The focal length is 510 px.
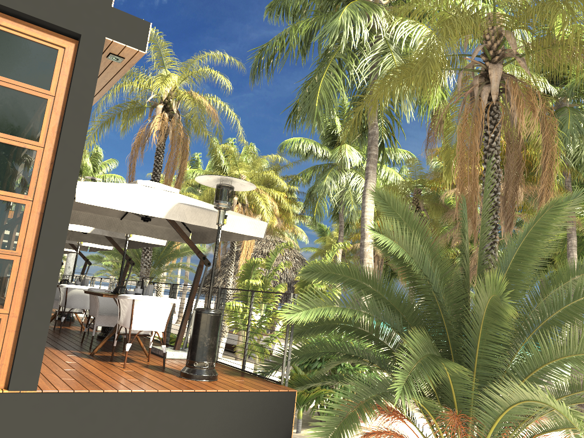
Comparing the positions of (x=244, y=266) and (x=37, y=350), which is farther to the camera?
(x=244, y=266)

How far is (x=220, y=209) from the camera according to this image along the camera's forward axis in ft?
18.5

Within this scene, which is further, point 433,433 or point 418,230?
point 418,230

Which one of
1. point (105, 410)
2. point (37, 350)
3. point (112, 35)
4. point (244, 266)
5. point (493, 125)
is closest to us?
point (37, 350)

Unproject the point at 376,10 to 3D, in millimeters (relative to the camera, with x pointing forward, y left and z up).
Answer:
(13743, -2302, 5403)

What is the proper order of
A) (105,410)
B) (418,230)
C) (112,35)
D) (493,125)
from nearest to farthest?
(105,410), (112,35), (418,230), (493,125)

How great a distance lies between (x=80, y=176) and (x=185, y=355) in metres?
46.9

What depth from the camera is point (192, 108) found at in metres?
18.8

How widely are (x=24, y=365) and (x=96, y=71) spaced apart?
2473 millimetres

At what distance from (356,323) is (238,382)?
8.09ft

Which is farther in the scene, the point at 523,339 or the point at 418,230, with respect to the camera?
the point at 418,230

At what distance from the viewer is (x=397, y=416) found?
6426 millimetres

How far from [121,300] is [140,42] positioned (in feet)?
9.49

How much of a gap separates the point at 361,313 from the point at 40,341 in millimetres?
3380

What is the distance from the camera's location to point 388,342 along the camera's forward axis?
6.98 metres

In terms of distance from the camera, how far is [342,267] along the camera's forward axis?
7.06m

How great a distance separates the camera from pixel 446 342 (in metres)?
6.43

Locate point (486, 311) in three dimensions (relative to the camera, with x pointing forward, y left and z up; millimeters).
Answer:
(5256, -2019, -1064)

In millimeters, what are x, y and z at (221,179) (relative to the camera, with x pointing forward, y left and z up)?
(5793, 807, 337)

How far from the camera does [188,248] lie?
22.0 meters

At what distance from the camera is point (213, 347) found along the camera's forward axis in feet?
17.5

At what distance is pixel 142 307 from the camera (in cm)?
558

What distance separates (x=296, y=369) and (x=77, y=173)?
817 centimetres
